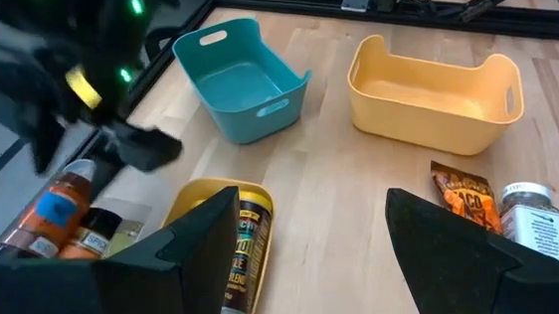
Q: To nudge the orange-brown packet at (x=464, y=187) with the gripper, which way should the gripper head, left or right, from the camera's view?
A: right
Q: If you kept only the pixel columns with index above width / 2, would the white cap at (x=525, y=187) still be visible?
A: yes
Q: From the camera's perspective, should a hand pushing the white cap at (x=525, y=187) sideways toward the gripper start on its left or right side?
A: right
